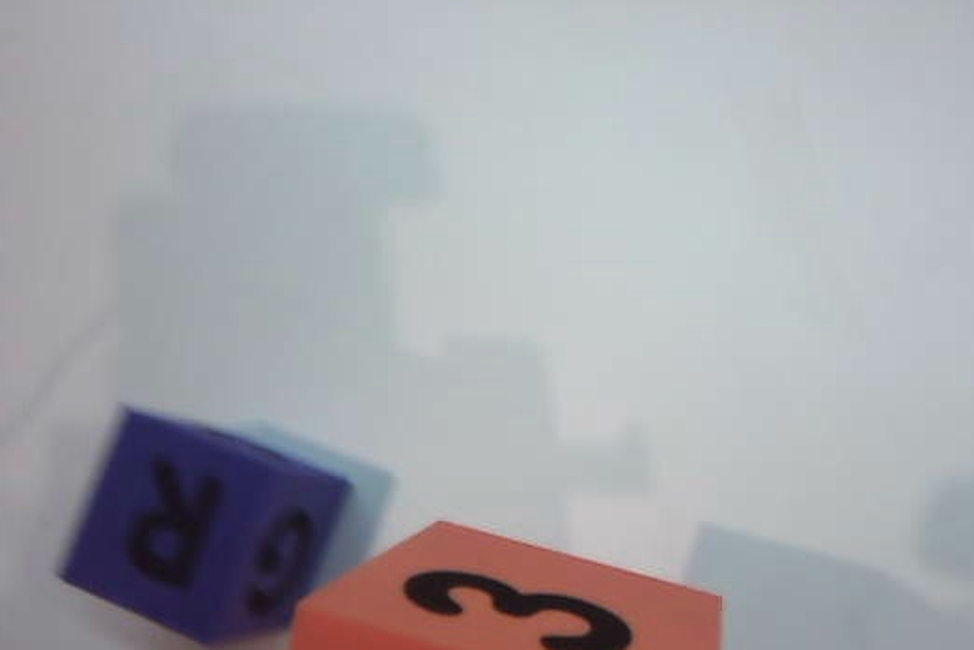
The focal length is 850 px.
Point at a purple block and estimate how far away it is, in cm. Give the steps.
Pixel: (211, 523)
Edge pixels: (96, 484), (317, 578)
Size in pixels = √((317 − 96)² + (578 − 484)²) = 240 px
Physical size ≈ 7.0 cm
Depth = focal length × physical size ÷ size in pixels = 850 × 7.0 ÷ 240 = 24.8 cm
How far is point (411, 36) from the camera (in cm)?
29.3
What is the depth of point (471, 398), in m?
0.276
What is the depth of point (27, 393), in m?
0.300
